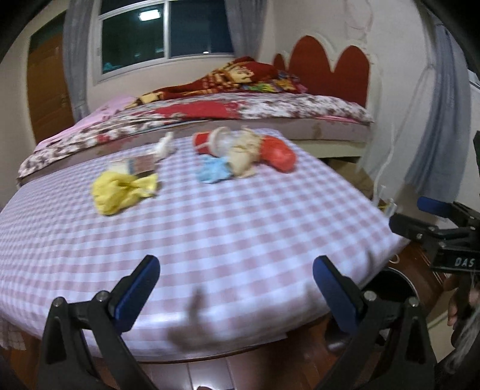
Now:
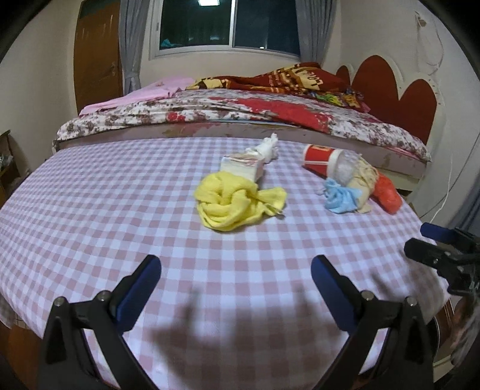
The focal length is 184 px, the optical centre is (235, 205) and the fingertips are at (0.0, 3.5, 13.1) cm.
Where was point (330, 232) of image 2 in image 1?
[196, 200]
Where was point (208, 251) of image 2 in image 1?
[97, 229]
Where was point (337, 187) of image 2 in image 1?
[209, 161]
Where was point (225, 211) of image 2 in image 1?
[105, 199]
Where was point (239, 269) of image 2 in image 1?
[112, 237]
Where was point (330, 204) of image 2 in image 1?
[200, 176]
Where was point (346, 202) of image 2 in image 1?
[216, 170]
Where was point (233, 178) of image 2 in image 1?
[110, 174]
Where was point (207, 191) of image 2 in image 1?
[95, 188]
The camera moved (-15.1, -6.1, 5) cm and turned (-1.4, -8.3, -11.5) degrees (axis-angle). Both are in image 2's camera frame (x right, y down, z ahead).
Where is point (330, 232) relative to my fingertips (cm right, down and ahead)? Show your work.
Same point in image 1: (196, 200)
Lens distortion: too large to triangulate
Depth by eye ~ 23.0 cm
Right of the camera ~ 13.4 cm
Down from the camera ~ 3.9 cm
From the fingertips = (right, down, depth) - fingertips = (13.4, 3.9, 23.0) - (0.0, 3.5, 13.1) = (13.4, 0.4, 9.9) cm
Between the fingers? no
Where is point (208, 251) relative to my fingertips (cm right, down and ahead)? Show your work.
Same point in image 1: (97, 229)
Lens distortion: too large to triangulate
Depth by eye ~ 20.2 cm
Right of the camera ~ -3.0 cm
Down from the camera ~ 5.3 cm
From the fingertips = (right, down, depth) - fingertips = (-3.0, 5.3, 20.2) - (0.0, 3.5, 13.1) = (-3.0, 1.8, 7.1) cm
Between the fingers? no
